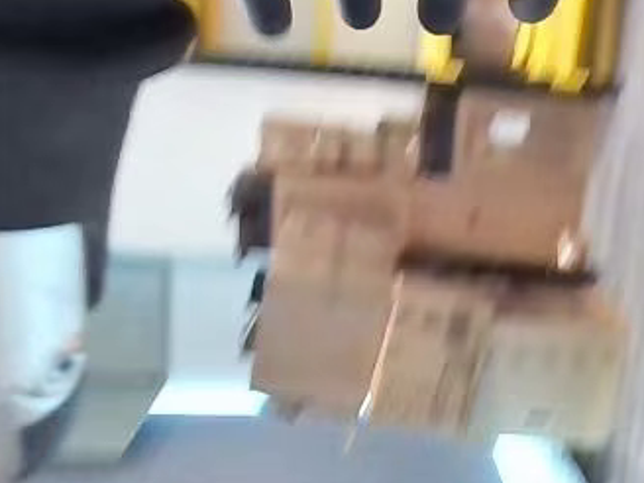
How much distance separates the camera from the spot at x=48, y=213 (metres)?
0.109 m
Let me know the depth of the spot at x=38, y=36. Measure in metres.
0.084 m
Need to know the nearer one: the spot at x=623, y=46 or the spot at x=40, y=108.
The spot at x=40, y=108
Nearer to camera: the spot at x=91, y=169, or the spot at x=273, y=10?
The spot at x=91, y=169
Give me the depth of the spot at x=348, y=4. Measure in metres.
0.192 m
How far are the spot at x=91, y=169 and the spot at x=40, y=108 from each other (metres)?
0.017 m
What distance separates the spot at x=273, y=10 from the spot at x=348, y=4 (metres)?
0.025 m
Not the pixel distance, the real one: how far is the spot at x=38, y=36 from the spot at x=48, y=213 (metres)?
0.035 m
